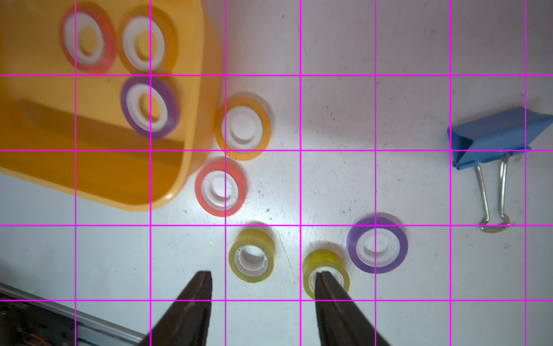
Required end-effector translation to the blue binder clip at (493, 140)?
Right 17.0 cm, then up 4.2 cm, then forward 8.1 cm.
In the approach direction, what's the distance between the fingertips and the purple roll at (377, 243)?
Approximately 8.7 cm.
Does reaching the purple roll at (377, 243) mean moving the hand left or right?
Right.
